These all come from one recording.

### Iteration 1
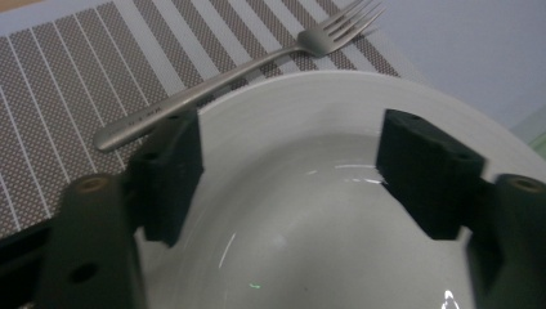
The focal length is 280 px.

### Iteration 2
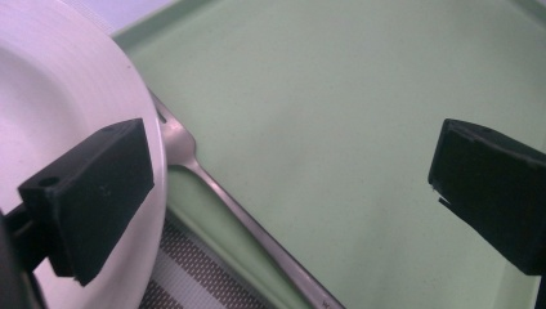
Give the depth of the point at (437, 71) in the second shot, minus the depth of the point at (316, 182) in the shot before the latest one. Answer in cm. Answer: 8.0 centimeters
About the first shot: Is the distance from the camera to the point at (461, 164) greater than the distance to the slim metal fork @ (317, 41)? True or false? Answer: false
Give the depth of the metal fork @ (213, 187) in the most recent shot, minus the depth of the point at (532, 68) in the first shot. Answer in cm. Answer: -5.3 centimeters
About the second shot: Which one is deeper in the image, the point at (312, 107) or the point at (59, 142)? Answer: the point at (312, 107)
